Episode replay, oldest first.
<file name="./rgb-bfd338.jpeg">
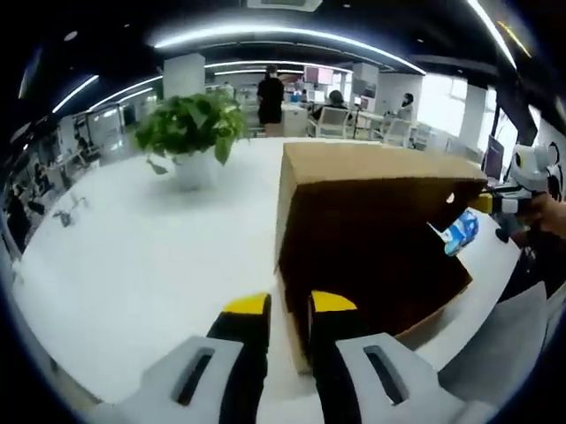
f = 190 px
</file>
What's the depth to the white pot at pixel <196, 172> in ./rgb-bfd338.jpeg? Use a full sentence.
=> The camera is separated from the white pot at pixel <196, 172> in ./rgb-bfd338.jpeg by 50.5 cm.
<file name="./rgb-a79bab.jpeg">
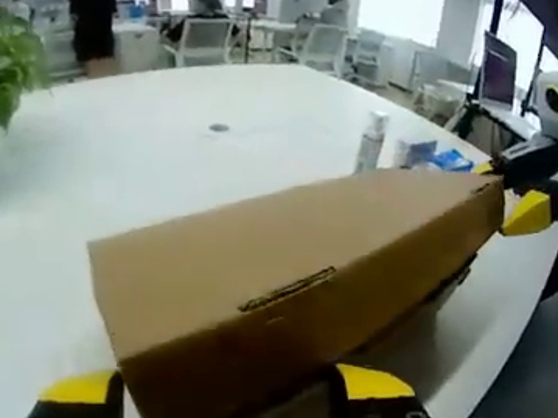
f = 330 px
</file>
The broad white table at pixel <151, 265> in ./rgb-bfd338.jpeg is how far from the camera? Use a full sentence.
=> The depth at the broad white table at pixel <151, 265> in ./rgb-bfd338.jpeg is 28.9 cm.
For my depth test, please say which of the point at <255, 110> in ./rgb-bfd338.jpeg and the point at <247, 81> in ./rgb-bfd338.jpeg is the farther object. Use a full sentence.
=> Of the point at <255, 110> in ./rgb-bfd338.jpeg and the point at <247, 81> in ./rgb-bfd338.jpeg, the more remote from the camera is the point at <247, 81> in ./rgb-bfd338.jpeg.
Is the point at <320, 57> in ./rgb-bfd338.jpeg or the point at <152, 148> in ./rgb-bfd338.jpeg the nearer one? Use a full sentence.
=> Of the point at <320, 57> in ./rgb-bfd338.jpeg and the point at <152, 148> in ./rgb-bfd338.jpeg, nearest the camera position is the point at <152, 148> in ./rgb-bfd338.jpeg.
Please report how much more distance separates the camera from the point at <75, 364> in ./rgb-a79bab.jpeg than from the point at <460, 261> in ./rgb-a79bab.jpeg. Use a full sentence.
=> Seen from the camera, the point at <75, 364> in ./rgb-a79bab.jpeg lies further off than the point at <460, 261> in ./rgb-a79bab.jpeg by about 3.5 cm.
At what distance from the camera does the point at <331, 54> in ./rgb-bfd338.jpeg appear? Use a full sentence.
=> The depth at the point at <331, 54> in ./rgb-bfd338.jpeg is 416.1 cm.
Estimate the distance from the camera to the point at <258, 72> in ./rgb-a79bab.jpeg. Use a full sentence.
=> From where the picture was taken, the point at <258, 72> in ./rgb-a79bab.jpeg is about 110.6 cm away.
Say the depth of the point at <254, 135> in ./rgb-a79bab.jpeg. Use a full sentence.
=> The point at <254, 135> in ./rgb-a79bab.jpeg sits 61.4 cm from the camera.
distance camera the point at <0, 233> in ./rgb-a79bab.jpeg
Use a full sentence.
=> Along the camera's viewing axis, the point at <0, 233> in ./rgb-a79bab.jpeg is 29.9 cm out.
